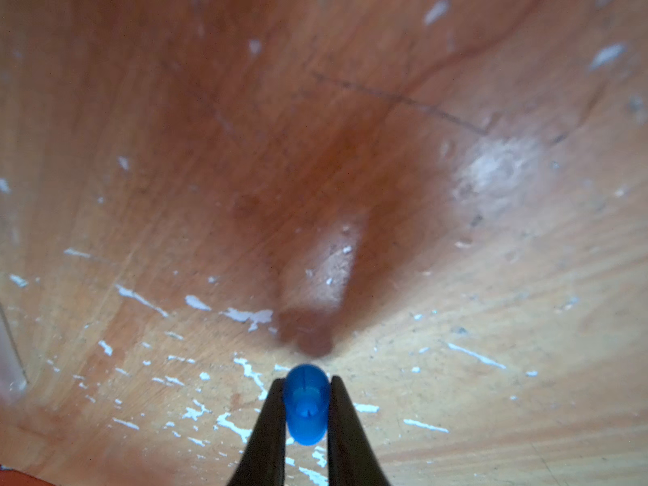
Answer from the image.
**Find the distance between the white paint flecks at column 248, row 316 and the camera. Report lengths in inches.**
Around 3.8 in.

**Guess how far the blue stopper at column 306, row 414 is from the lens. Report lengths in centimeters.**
Around 8.4 cm.

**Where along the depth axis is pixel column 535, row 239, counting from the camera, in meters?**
The camera is 0.064 m from pixel column 535, row 239.

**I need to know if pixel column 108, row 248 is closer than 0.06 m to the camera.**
No.

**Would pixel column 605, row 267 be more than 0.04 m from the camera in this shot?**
Yes.

